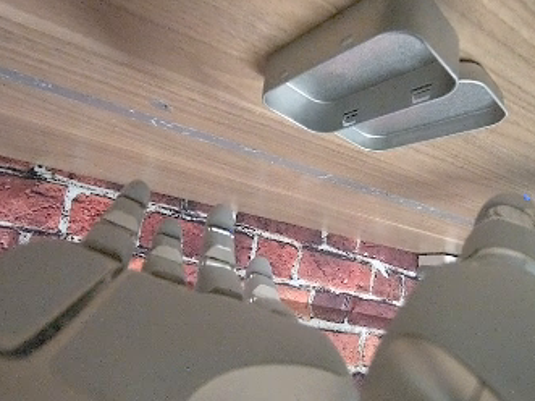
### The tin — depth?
20.1 centimetres

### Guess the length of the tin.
9.8 centimetres

